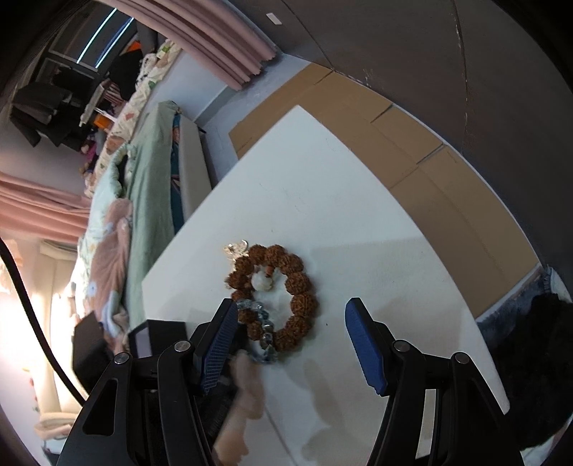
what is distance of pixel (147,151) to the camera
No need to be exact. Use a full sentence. In camera coordinates, pixel (147,151) has a depth of 0.73 metres.
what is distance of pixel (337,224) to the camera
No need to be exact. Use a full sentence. In camera coordinates, pixel (337,224) has a depth of 0.17 metres.
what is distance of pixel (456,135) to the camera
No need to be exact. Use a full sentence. In camera coordinates, pixel (456,135) has a depth of 0.43 metres.
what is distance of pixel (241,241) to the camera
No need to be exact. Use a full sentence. In camera coordinates, pixel (241,241) has a depth of 0.23 metres.
